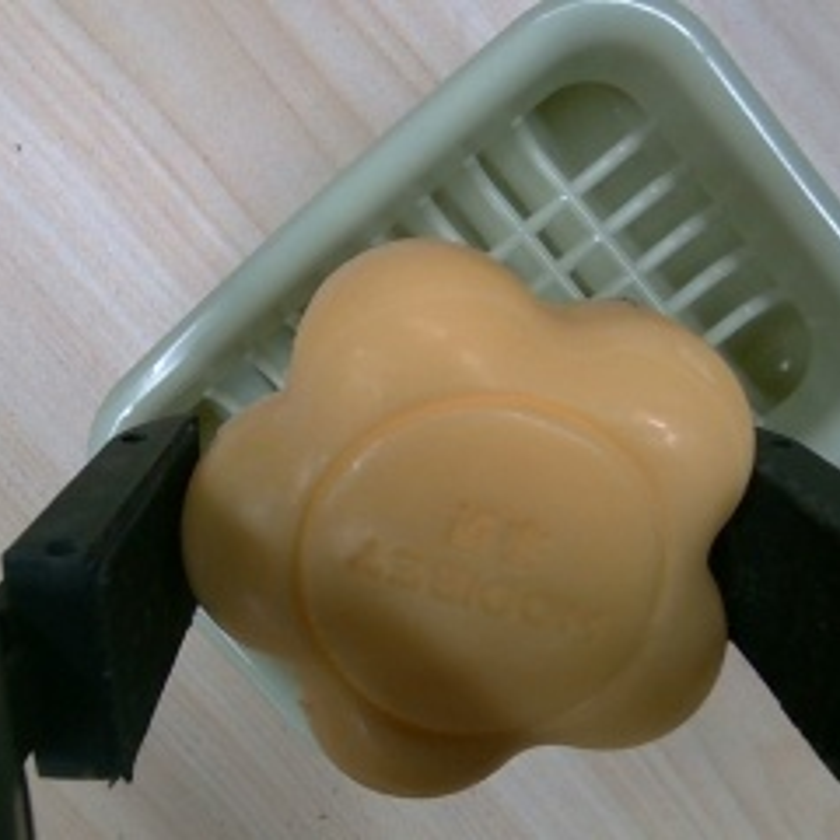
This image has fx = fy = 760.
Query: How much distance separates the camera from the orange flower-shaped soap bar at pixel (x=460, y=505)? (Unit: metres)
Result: I'd estimate 0.073 m.
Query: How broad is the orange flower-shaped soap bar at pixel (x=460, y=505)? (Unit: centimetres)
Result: About 5.8 cm, judging by the image.
